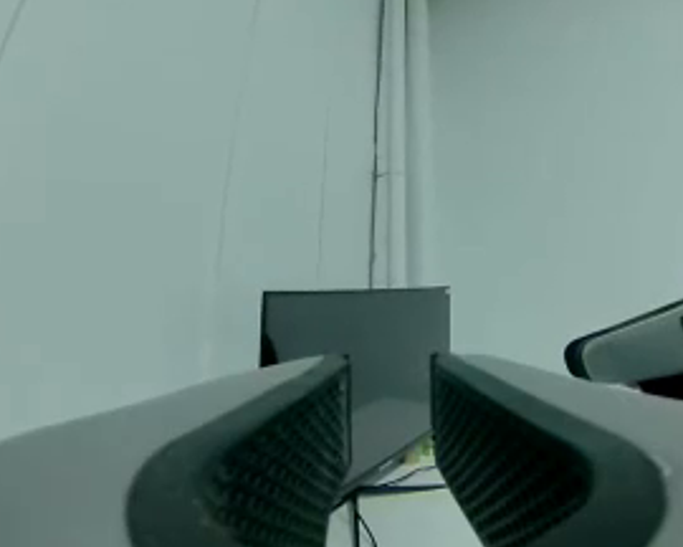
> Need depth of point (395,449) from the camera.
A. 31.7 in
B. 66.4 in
A
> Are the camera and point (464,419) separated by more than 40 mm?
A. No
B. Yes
B
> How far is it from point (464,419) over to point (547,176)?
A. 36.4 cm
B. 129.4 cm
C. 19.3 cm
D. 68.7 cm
B
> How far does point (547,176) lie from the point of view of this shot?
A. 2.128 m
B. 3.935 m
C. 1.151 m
C
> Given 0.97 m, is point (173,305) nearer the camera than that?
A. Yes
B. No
A
